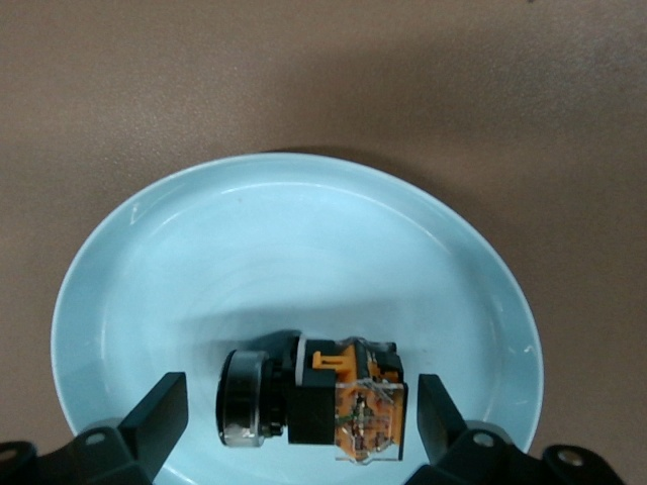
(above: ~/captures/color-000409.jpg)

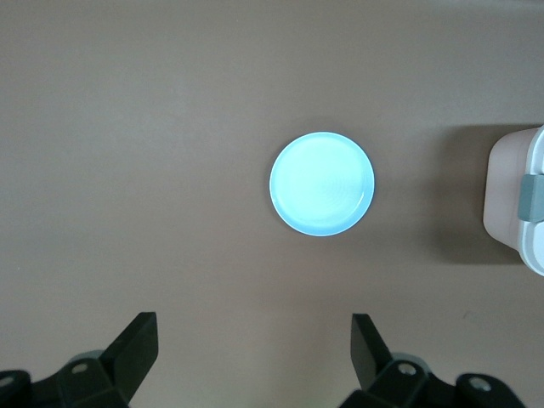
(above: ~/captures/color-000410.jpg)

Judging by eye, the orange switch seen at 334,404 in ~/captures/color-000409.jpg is 132 millimeters from the camera.
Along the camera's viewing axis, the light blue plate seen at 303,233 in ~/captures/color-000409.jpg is 142 millimeters out.
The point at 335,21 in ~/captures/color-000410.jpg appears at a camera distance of 561 millimeters.
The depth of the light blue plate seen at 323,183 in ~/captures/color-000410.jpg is 599 millimeters.
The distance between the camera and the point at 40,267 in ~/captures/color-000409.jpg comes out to 160 millimeters.
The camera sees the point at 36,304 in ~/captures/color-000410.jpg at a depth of 654 millimeters.
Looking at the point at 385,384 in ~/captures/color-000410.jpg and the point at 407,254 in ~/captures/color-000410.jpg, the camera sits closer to the point at 385,384 in ~/captures/color-000410.jpg.
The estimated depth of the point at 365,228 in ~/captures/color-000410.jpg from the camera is 617 millimeters.
